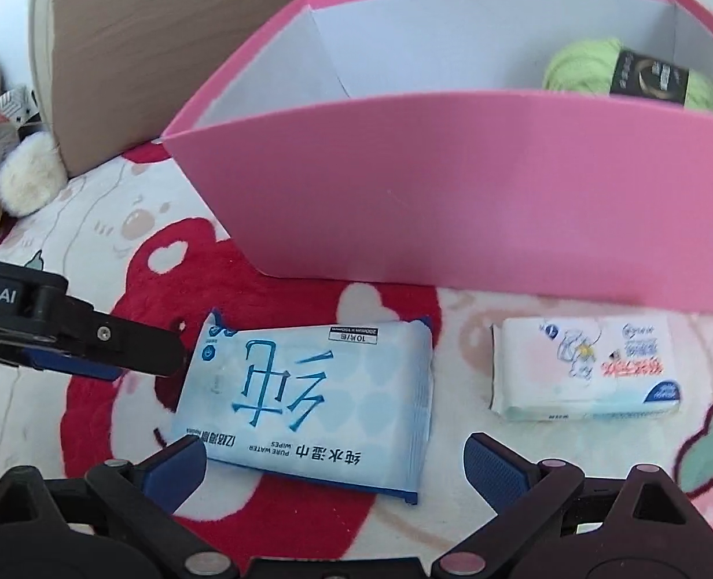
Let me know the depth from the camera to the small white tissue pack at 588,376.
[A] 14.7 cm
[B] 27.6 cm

[A]

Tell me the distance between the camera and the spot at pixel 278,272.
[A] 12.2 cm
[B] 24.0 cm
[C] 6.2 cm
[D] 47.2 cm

[B]

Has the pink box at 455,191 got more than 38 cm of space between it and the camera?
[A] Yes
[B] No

[B]

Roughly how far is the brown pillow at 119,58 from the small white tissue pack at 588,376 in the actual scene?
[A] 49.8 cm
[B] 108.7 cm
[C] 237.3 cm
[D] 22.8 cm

[A]

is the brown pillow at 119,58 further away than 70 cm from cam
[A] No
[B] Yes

[A]

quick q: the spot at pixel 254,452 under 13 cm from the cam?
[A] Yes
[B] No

[B]

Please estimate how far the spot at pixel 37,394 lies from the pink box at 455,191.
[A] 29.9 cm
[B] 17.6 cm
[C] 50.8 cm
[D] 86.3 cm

[A]

